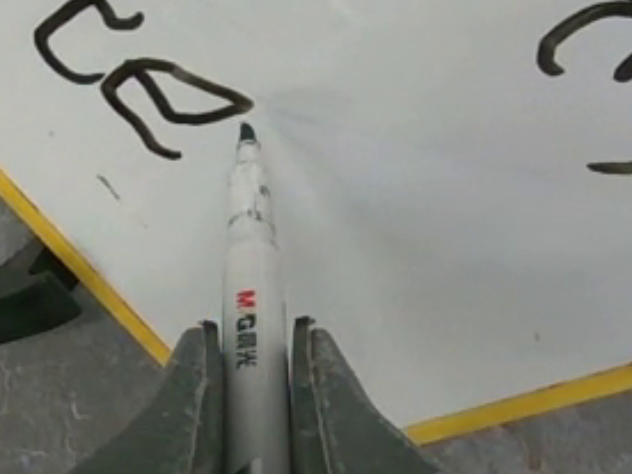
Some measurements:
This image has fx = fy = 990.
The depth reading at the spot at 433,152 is 18.9 centimetres.
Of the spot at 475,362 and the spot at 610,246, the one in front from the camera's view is the spot at 610,246.
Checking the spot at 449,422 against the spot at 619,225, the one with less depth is the spot at 619,225.
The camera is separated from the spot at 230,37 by 18.8 centimetres.
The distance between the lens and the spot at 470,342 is 21.7 centimetres.
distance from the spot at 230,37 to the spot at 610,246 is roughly 8.2 centimetres
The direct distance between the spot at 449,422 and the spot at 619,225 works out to 7.0 centimetres.
